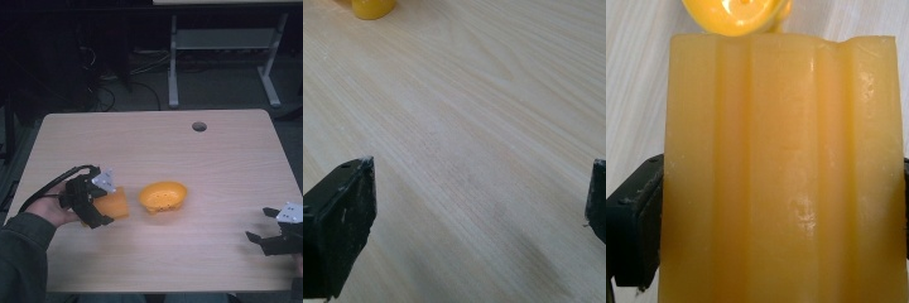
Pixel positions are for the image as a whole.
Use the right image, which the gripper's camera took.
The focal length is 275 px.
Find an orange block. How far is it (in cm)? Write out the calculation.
Location: (781, 170)
Edge pixels: (664, 168), (903, 168)
Apparent span = 903 − 664 = 239 px
Physical span ≈ 6.8 cm
Distance = focal length × physical span ÷ apparent span = 275 × 6.8 ÷ 239 = 7.8 cm
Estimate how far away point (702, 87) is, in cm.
7.8
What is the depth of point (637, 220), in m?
0.066
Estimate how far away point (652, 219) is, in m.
0.073
